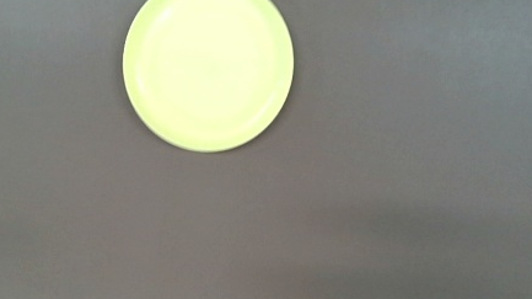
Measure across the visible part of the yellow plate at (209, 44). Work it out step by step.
Physical size ≈ 18.3 cm
Opposite edges: (123, 62), (293, 62)
Size in pixels = 293 − 123 = 170 px
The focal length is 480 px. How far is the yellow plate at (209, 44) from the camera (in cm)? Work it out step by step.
Distance from the camera = focal length × physical size / size in pixels = 480 × 18.3 / 170 = 51.7 cm
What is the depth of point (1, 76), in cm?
54.3
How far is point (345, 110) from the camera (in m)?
0.528
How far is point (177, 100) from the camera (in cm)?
53.6
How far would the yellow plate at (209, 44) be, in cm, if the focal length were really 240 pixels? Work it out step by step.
Distance from the camera = focal length × physical size / size in pixels = 240 × 18.3 / 170 = 25.8 cm
